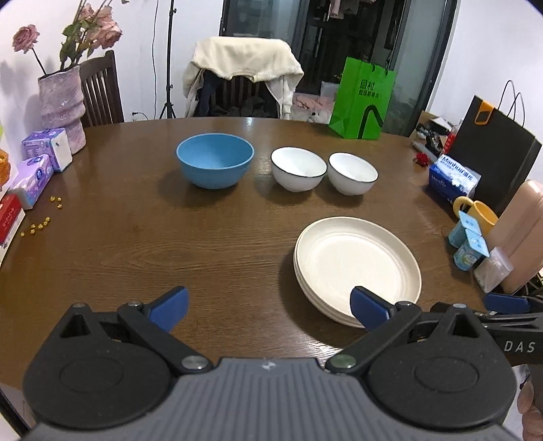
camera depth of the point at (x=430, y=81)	2.11m
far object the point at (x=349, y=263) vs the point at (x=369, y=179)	the point at (x=369, y=179)
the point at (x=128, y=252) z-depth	0.35m
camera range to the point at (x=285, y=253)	0.40m
